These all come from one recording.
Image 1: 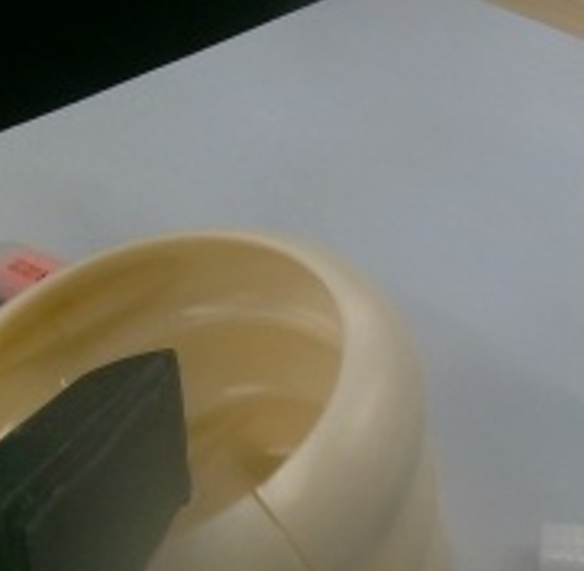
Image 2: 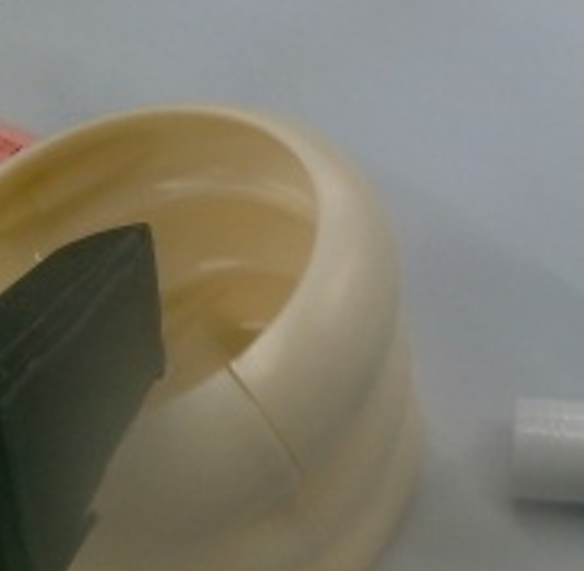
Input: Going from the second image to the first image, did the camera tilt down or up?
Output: Up.
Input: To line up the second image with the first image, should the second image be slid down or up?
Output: Down.
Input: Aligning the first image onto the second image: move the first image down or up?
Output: Up.
